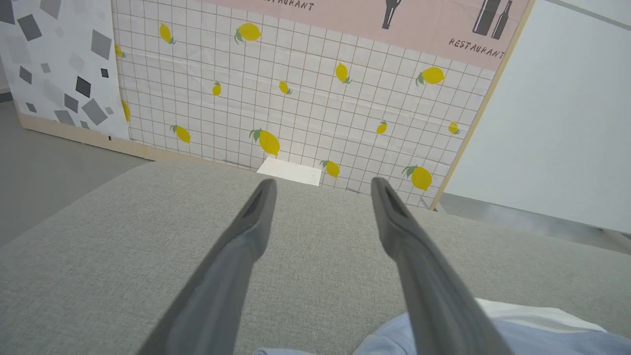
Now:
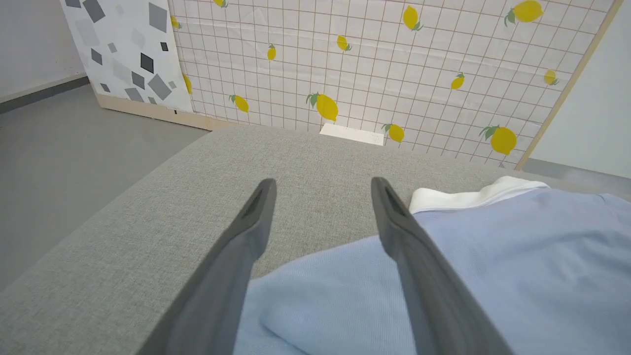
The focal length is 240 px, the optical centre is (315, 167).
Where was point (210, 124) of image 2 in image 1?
[147, 153]
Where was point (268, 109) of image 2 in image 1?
[211, 141]
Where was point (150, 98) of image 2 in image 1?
[82, 122]
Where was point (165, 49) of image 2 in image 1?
[106, 75]
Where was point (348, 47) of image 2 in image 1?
[289, 91]
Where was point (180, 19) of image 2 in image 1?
[125, 49]
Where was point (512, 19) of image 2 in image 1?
[422, 81]
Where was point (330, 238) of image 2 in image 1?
hidden
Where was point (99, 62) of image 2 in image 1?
[28, 81]
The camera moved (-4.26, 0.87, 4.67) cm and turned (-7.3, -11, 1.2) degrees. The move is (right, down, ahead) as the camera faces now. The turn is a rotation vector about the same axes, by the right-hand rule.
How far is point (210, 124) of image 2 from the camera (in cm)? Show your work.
Same point in image 1: (147, 153)
Lens distortion: small
With the camera's turn undone = (147, 153) rotated by (7.3, 11, -1.2) degrees = (206, 128)
Shift in x = 206 - 210 = -4 px, too small to triangulate
Estimated depth ~ 104.1 cm
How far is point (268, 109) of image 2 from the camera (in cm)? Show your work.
Same point in image 1: (211, 141)
Lens distortion: small
With the camera's turn undone = (211, 141) rotated by (7.3, 11, -1.2) degrees = (260, 114)
Shift in x = 260 - 268 = -8 px, too small to triangulate
Estimated depth ~ 92.4 cm
